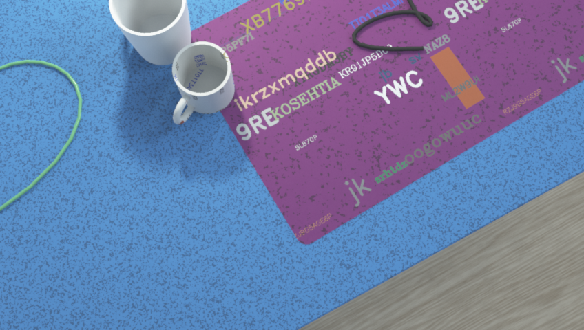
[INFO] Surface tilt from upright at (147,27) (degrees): 90°
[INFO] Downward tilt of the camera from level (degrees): 76°
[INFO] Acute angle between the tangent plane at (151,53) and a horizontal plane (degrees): 85°
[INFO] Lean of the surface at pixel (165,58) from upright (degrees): 6°
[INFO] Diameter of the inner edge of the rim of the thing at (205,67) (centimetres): 6.9 cm
